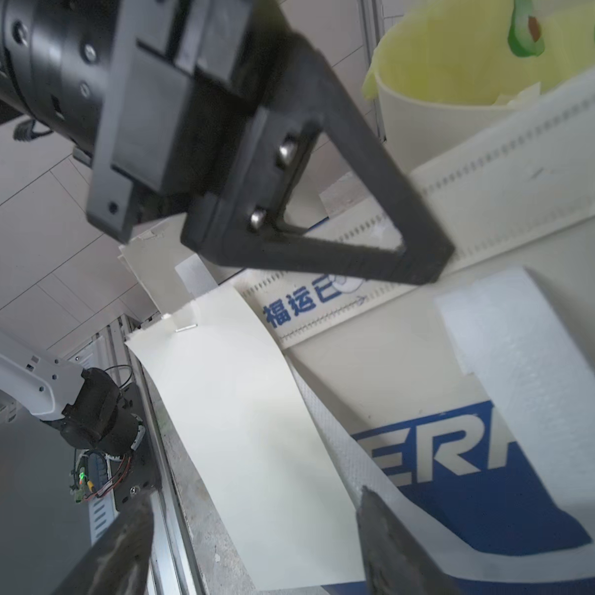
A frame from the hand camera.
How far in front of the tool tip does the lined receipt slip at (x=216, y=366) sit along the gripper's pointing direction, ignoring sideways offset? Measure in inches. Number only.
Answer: 2.6
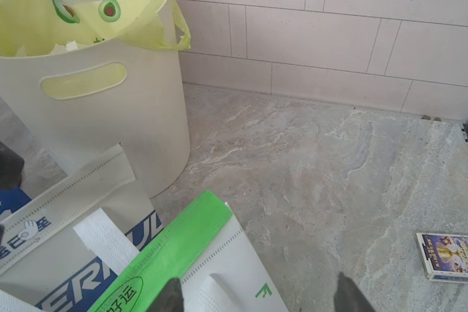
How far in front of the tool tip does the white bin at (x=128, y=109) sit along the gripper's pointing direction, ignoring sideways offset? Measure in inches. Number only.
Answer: 11.8
